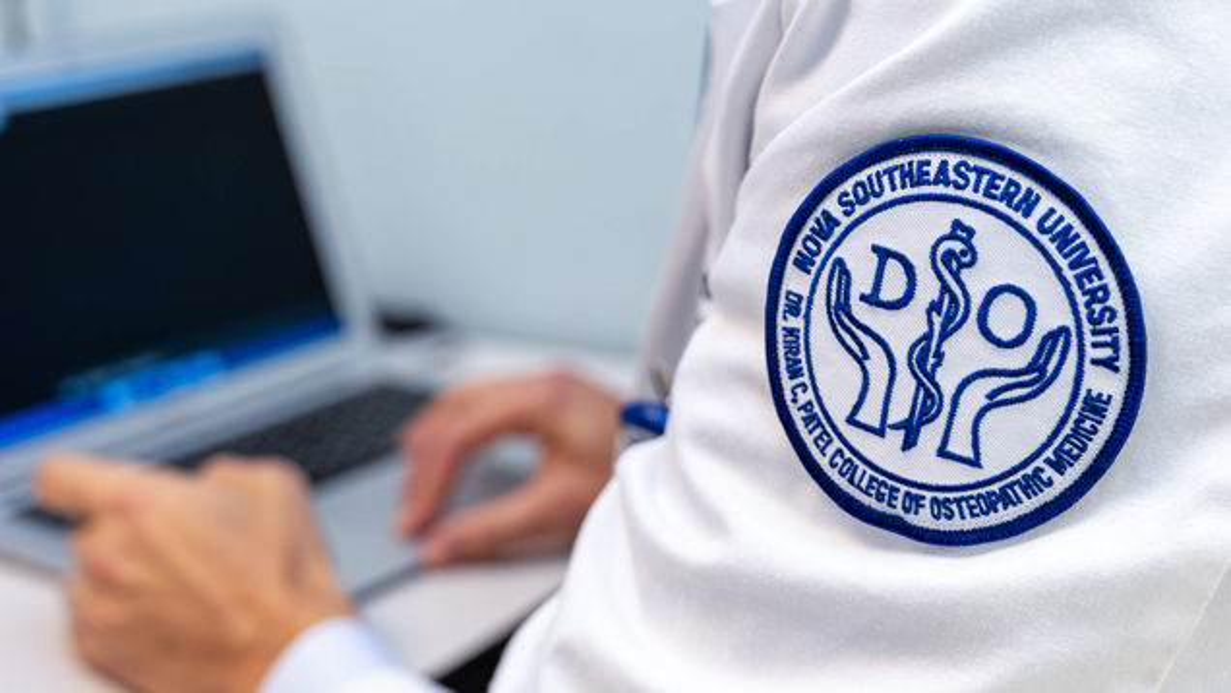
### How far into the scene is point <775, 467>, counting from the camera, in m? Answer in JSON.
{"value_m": 0.389}

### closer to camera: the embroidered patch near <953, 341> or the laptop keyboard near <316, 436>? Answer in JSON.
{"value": "embroidered patch"}

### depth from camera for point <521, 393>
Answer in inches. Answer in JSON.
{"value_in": 25.8}

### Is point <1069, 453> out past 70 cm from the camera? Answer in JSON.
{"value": false}

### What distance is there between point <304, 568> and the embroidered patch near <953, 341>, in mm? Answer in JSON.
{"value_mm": 291}

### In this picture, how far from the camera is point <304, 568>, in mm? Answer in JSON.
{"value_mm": 553}

